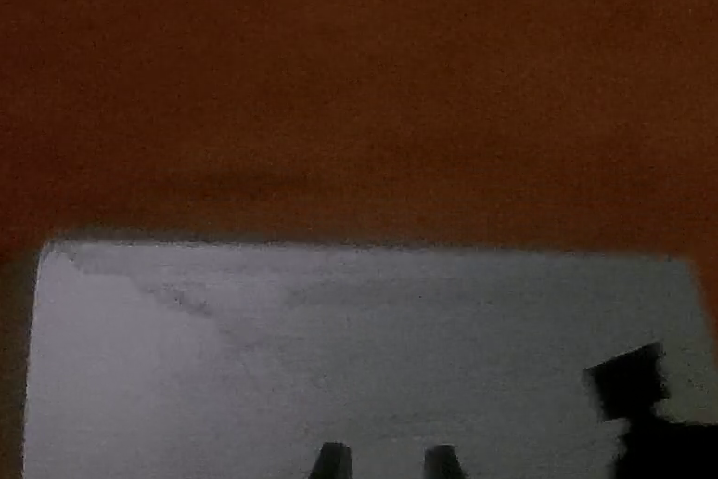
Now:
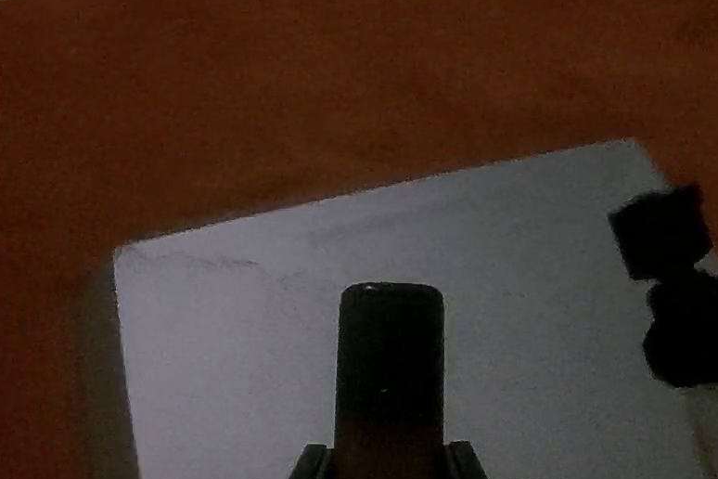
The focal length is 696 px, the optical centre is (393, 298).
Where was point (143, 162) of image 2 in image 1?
[104, 118]
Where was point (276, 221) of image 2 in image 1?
[248, 251]
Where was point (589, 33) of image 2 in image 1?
[656, 98]
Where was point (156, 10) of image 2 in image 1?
out of view
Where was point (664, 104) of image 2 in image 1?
[716, 210]
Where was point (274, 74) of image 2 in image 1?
[291, 42]
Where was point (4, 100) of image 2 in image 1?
out of view
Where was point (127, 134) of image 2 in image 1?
[95, 72]
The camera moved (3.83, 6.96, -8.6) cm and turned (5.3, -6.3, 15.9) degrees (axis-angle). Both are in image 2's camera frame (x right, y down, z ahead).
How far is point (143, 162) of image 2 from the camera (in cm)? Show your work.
In image 1: (104, 118)
Lens distortion: too large to triangulate
Estimated depth ~ 44.9 cm
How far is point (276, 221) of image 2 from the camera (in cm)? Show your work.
In image 1: (248, 251)
Lens distortion: small
Without the rotation = (248, 251) rotated by (-5.3, 6.3, -15.9) degrees = (327, 345)
Disparity in y = 345 - 221 = 124 px
Pixels from centre = 345 - 298 = 47 px
Depth = (focal length * move down - pixels from centre * move ahead) / disparity = (696 * 6.96 - 47 * (-8.6)) / 124 = (4844.16 - (-404.2)) / 124 = 5248.36 / 124 = 42.3 cm
